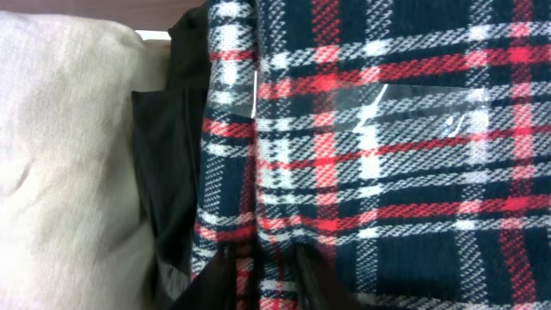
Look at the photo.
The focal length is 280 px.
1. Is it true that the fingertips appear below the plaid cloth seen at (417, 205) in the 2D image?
yes
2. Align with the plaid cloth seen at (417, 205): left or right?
right
